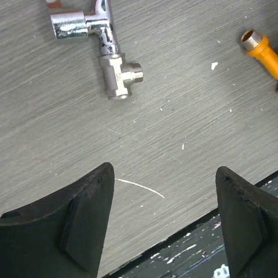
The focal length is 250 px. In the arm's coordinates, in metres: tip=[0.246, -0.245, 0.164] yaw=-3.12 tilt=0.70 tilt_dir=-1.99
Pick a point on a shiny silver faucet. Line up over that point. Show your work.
Shiny silver faucet: at (108, 52)
Where the gripper would land: (121, 125)
Gap right in the picture ~ -0.013 m
Gap up in the picture ~ 0.077 m
Picture right, in the arm's axes = (cos(yaw), sin(yaw)) = (cos(-3.12), sin(-3.12)) = (-1.000, -0.022)
Picture up, in the arm's axes = (-sin(yaw), cos(yaw)) = (0.022, -1.000)
Move = gap right * picture right + gap up * picture up = -0.013 * (-1.000, -0.022) + 0.077 * (0.022, -1.000) = (0.015, -0.077) m
Target = tip + move = (0.246, -0.245) + (0.015, -0.077) = (0.261, -0.322) m
Length of the move = sqrt(0.015**2 + (-0.077)**2) = 0.078 m
Lined up to begin with (within 0.02 m)? 0.078 >= 0.02, so no
